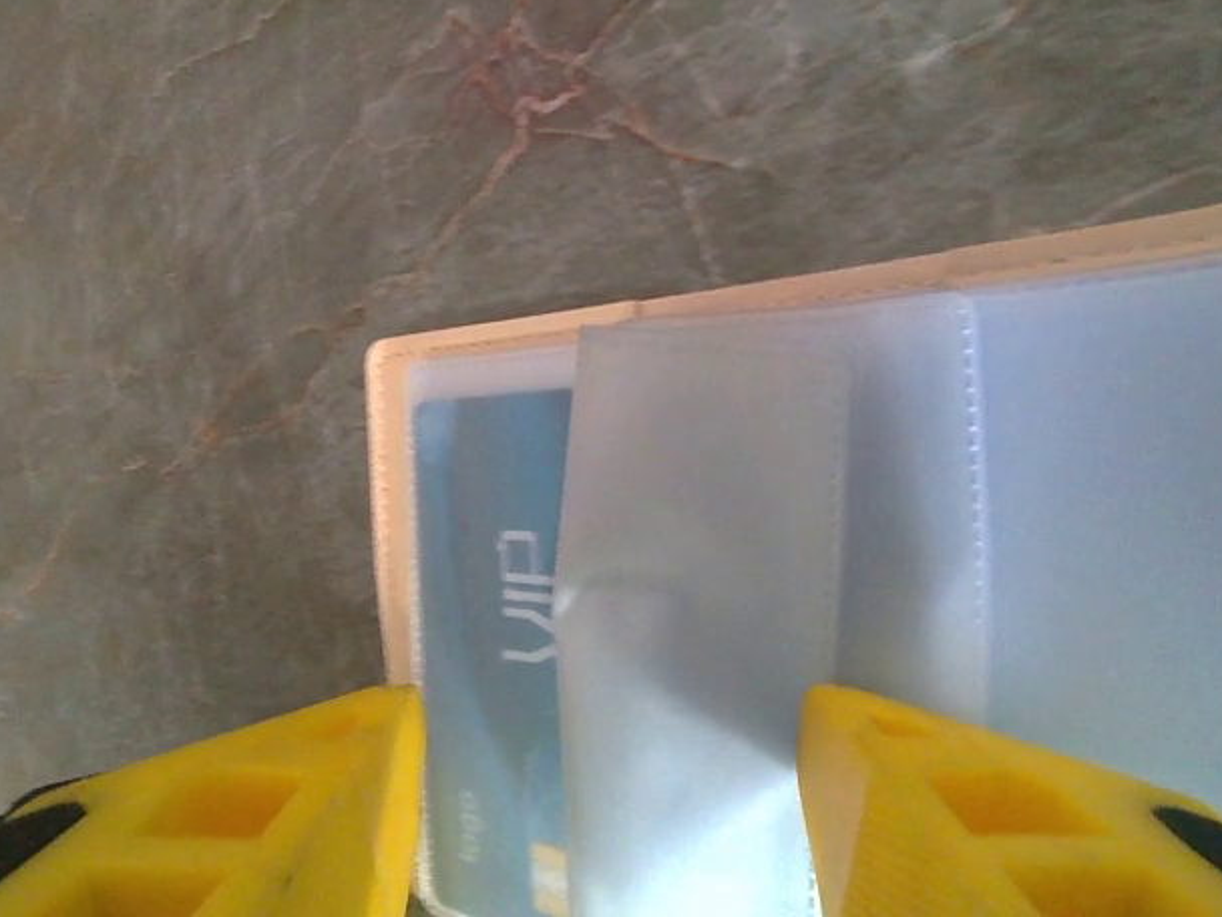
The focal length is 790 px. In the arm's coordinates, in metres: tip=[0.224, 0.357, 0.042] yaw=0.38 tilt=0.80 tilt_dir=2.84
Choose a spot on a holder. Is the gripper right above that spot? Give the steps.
Holder: at (388, 517)
Spot straight below the gripper: (672, 697)
Error right in the picture ≈ -0.072 m
Error up in the picture ≈ 0.018 m
Picture right, in the arm's axes = (cos(yaw), sin(yaw)) = (cos(0.38), sin(0.38)) = (0.929, 0.371)
Picture up, in the arm's axes = (-sin(yaw), cos(yaw)) = (-0.371, 0.929)
Move = error right × picture right + error up × picture up = -0.072 × (0.929, 0.371) + 0.018 × (-0.371, 0.929) = (-0.074, -0.010) m
Target = tip + move = (0.224, 0.357) + (-0.074, -0.010) = (0.150, 0.347) m
Length of the move = √((-0.074)² + (-0.010)²) = 0.075 m
Lined up (within 0.02 m)? 0.075 ≥ 0.02, so no
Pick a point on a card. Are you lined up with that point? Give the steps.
Card: at (487, 556)
Spot straight below the gripper: (672, 697)
Error right in the picture ≈ -0.036 m
Error up in the picture ≈ 0.014 m
Picture right, in the arm's axes = (cos(yaw), sin(yaw)) = (cos(0.38), sin(0.38)) = (0.929, 0.371)
Picture up, in the arm's axes = (-sin(yaw), cos(yaw)) = (-0.371, 0.929)
Move = error right × picture right + error up × picture up = -0.036 × (0.929, 0.371) + 0.014 × (-0.371, 0.929) = (-0.039, 0.000) m
Target = tip + move = (0.224, 0.357) + (-0.039, 0.000) = (0.185, 0.357) m
Length of the move = √((-0.039)² + 0.000²) = 0.039 m
Lined up (within 0.02 m)? 0.039 ≥ 0.02, so no
